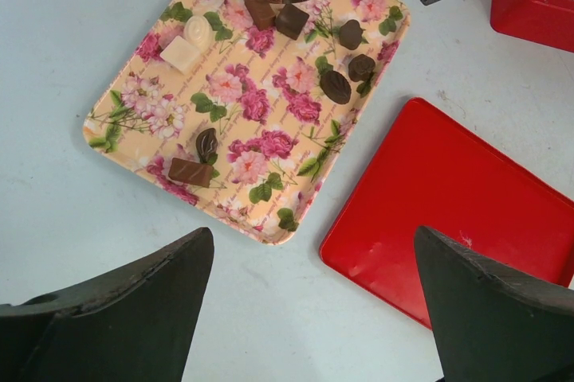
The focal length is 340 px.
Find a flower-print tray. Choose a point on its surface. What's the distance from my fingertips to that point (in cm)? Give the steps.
Where the fingertips would meet: at (312, 232), depth ≈ 14.9 cm
Flower-print tray: at (249, 93), depth ≈ 34.0 cm
Forward = object depth − fingertip depth = 34.0 − 14.9 = 19.1 cm
Right of the fingertips ≈ -6.6 cm
Down from the fingertips ≈ -11.6 cm
Total distance = √(forward² + right² + down²) = √(19.1² + (-6.6)² + (-11.6)²) = 23.3 cm
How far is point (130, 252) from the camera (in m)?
0.307
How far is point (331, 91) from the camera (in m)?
0.346
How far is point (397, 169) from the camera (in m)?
0.355
